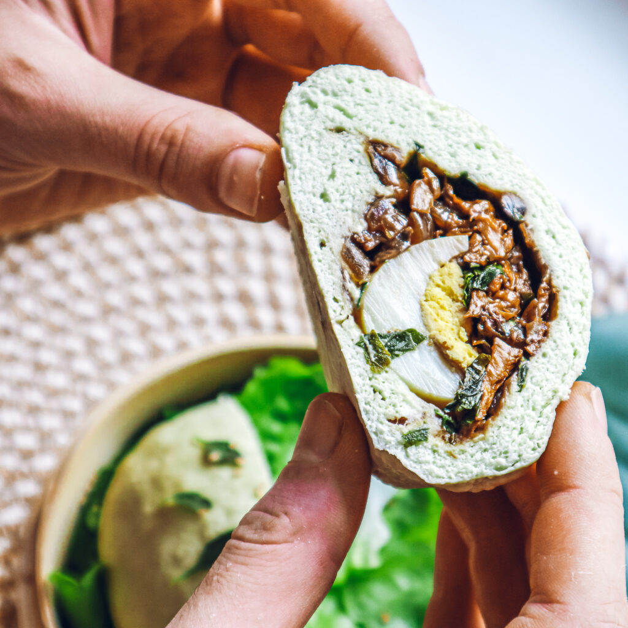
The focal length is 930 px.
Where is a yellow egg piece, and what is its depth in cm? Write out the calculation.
Position in the image: (447, 313)
Edge pixels: (440, 268), (455, 363)
Size in the image = √((455 - 440)² + (363 - 268)²) = 96 px
Real size ≈ 2.4 cm
Depth = focal length × real size / size in the image = 930 × 2.4 / 96 = 23.2 cm
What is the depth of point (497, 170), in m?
0.24
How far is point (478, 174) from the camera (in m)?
0.24
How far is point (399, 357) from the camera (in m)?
0.23
